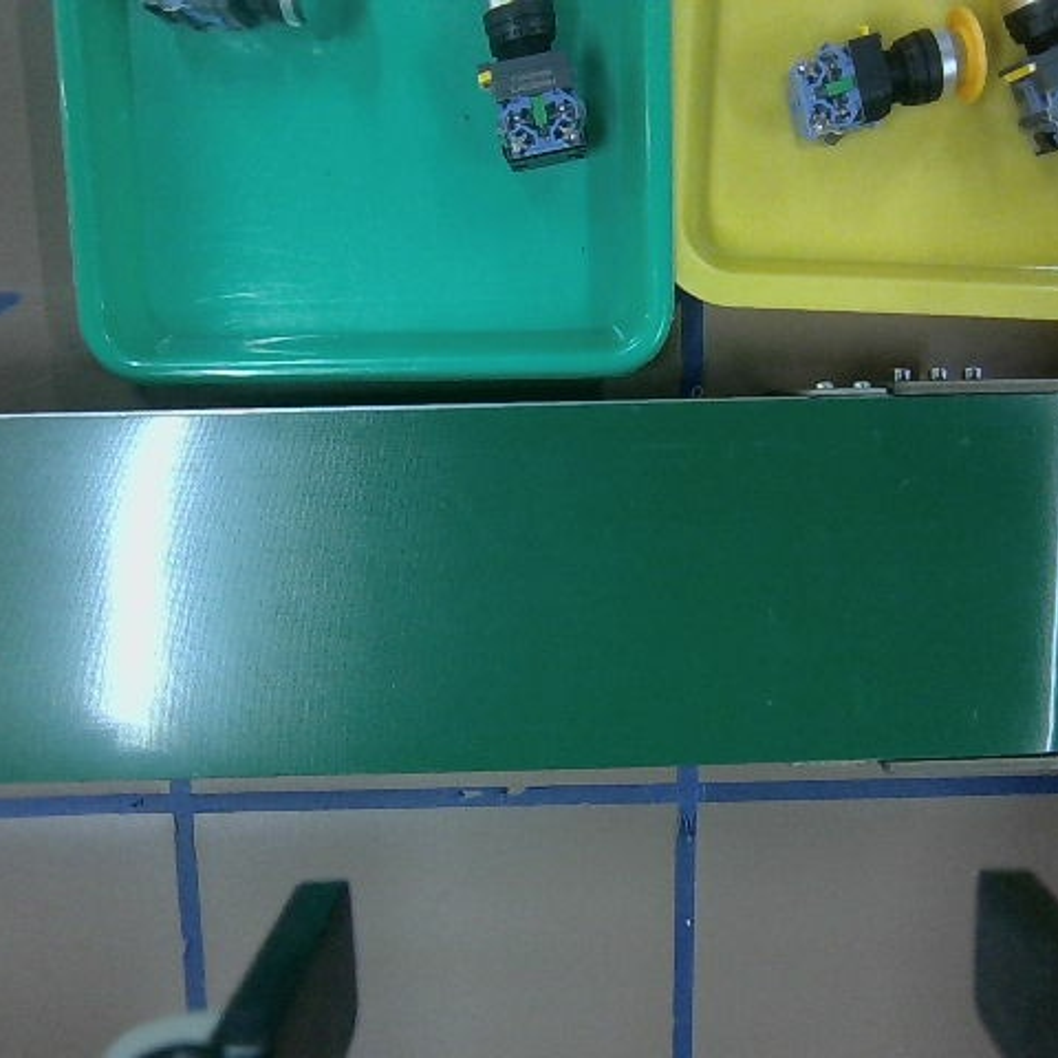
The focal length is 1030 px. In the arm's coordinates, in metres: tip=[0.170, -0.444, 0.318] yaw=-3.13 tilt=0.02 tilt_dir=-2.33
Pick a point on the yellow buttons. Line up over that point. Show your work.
Yellow buttons: pixel (878, 78)
Where the gripper would land: (604, 613)
Error right in the image ≈ 0.117 m
Error up in the image ≈ 0.214 m
Image right, in the arm's axes = (cos(yaw), sin(yaw)) = (cos(-3.13), sin(-3.13)) = (-1.000, -0.012)
Image up, in the arm's axes = (-sin(yaw), cos(yaw)) = (0.012, -1.000)
Move = error right × image right + error up × image up = 0.117 × (-1.000, -0.012) + 0.214 × (0.012, -1.000) = (-0.114, -0.215) m
Target = tip + move = (0.170, -0.444) + (-0.114, -0.215) = (0.056, -0.659) m
Length of the move = √((-0.114)² + (-0.215)²) = 0.243 m
Lined up before moving (within 0.02 m)? 0.243 ≥ 0.02, so no
